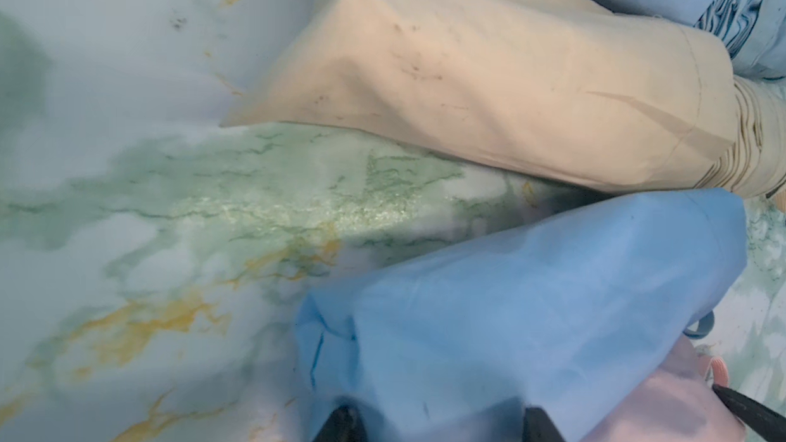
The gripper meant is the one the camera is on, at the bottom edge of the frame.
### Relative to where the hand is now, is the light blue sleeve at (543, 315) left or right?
right

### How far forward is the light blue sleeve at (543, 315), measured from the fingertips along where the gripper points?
2.1 centimeters

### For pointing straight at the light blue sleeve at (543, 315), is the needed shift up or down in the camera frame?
up

